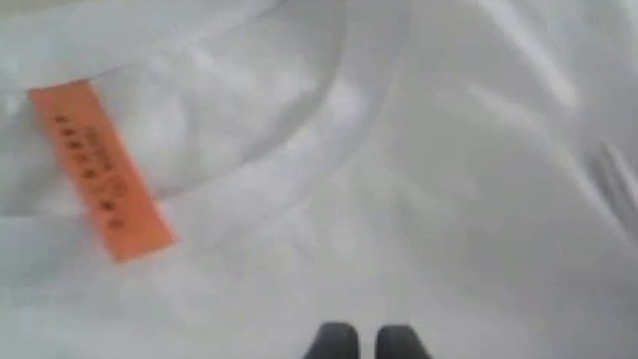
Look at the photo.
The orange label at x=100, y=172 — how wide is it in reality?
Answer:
1.4 centimetres.
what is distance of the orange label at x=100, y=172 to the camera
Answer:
16.5 centimetres.
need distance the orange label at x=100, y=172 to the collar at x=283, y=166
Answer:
4.4 centimetres.
